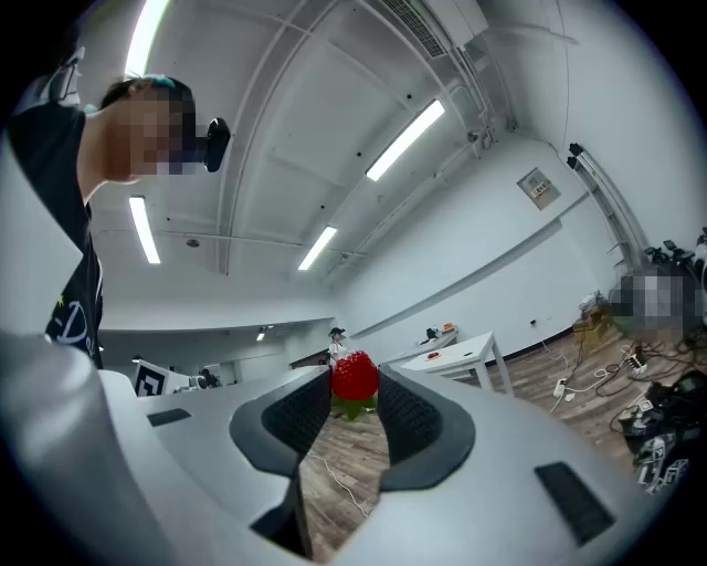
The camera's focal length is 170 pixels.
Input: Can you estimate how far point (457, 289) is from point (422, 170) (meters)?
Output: 2.08
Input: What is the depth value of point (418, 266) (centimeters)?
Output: 300
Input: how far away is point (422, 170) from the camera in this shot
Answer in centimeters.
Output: 238
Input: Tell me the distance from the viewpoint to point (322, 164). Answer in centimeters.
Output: 207
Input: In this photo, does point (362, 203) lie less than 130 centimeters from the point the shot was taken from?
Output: No.
